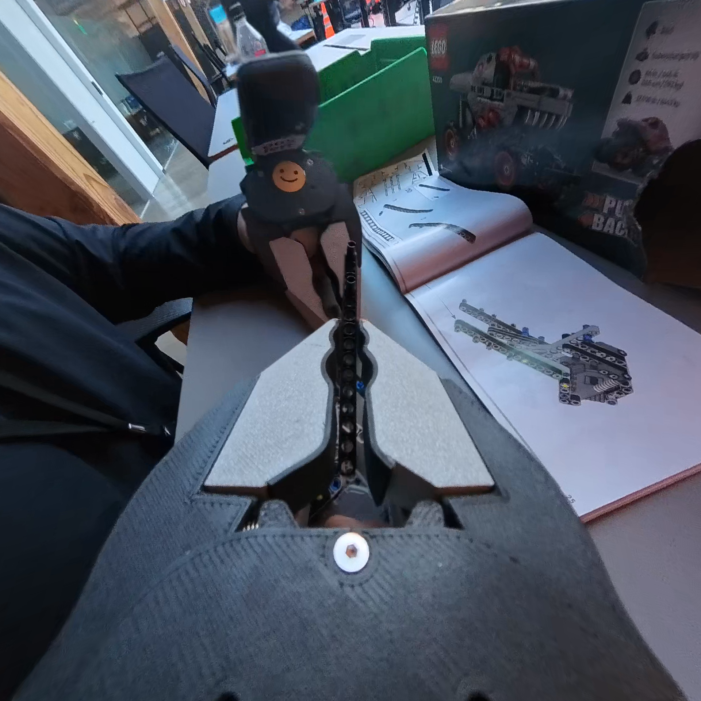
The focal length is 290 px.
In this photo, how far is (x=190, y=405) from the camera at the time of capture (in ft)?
0.92

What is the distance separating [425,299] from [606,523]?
18.0 centimetres

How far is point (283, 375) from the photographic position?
0.10m

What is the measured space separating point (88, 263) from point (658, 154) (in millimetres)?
519

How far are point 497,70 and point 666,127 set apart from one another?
13.4 centimetres

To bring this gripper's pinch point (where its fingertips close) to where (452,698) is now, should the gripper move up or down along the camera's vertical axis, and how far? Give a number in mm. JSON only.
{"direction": "down", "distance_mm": 57}

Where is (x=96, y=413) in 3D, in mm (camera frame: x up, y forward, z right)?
(-58, 273, -236)

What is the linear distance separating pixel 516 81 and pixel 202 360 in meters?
0.36

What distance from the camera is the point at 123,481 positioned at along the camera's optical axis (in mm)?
268

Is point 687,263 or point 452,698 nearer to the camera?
point 452,698

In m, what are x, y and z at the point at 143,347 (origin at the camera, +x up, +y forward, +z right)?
(0.006, 0.559, -0.394)

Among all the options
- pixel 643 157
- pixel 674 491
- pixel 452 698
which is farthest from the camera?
pixel 643 157

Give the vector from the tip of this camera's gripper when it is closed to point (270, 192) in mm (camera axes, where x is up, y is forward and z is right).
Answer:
(110, 79, -62)

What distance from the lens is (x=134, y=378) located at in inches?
12.78

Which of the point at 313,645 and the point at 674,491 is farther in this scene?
the point at 674,491

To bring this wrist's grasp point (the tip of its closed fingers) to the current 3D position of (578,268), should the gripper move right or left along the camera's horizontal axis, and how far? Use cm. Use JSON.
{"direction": "right", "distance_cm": 17.4}

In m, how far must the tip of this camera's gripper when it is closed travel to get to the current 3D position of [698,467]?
0.18

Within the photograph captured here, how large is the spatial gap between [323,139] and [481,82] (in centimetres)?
21.3

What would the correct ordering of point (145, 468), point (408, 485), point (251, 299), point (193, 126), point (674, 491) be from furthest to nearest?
point (193, 126) > point (251, 299) > point (145, 468) > point (674, 491) > point (408, 485)

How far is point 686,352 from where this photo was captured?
0.557 ft

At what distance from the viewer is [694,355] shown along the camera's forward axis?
0.551 feet

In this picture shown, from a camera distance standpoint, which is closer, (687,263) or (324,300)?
(687,263)

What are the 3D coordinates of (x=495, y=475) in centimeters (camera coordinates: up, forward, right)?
(-2.8, 6.7, 3.3)

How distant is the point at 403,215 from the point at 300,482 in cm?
33.5

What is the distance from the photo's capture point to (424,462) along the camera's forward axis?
0.228 ft

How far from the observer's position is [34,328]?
10.13 inches

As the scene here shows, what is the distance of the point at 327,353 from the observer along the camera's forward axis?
10.8cm
